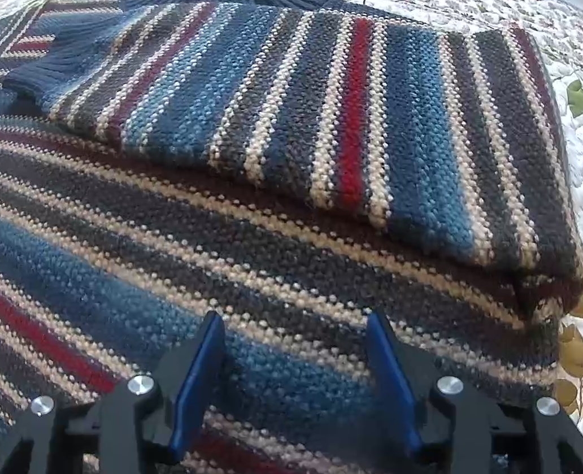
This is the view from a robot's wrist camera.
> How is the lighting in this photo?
The scene is lit well enough to see the knit texture clearly, with the top edge looking quite bright.
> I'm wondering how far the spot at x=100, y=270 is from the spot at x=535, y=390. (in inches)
Around 8.1 in.
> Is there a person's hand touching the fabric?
No, no hand is visible.
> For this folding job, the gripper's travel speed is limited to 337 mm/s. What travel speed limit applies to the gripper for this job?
The gripper's travel speed is limited to 337 mm/s.
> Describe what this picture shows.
A striped knit garment in blue, dark brown, cream and red lies partly folded on a light patterned surface, with two dark gripper fingers at the bottom of the view.
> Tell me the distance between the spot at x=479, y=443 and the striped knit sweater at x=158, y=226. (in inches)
Around 5.8 in.
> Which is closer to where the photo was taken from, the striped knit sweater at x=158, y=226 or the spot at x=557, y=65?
The striped knit sweater at x=158, y=226.
